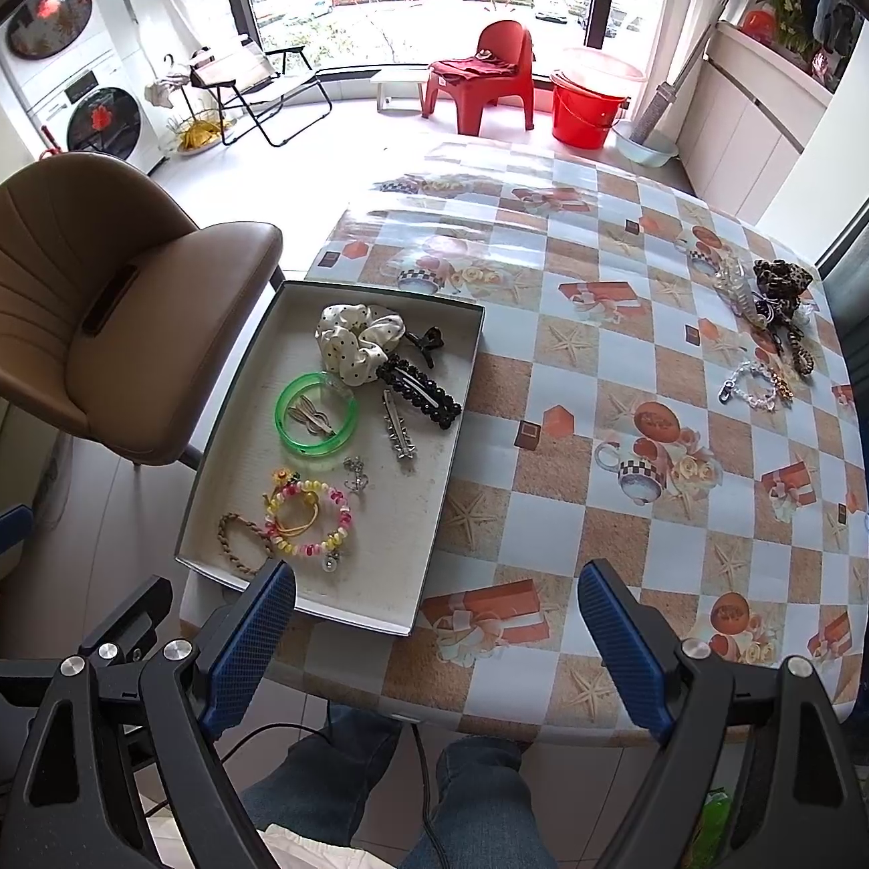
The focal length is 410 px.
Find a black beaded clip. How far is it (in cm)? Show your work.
Pixel: (396, 372)
Edge pixels: (384, 362), (455, 418)
Apparent size = √((455 - 384)² + (418 - 362)²) = 90 px
Actual size ≈ 8.0 cm
Depth = focal length · actual size / apparent size = 410 · 8.0 / 90 = 36.4 cm
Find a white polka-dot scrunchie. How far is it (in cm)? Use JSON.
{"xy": [351, 342], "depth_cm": 33.1}
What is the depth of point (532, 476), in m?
0.346
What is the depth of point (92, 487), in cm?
94.0
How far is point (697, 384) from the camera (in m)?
0.373
